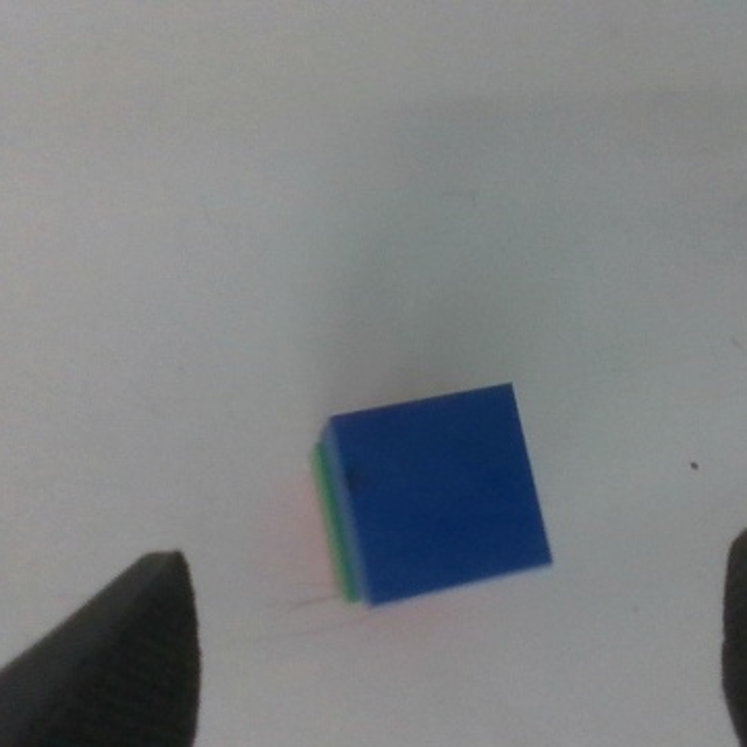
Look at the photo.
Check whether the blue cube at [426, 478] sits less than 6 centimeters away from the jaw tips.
No

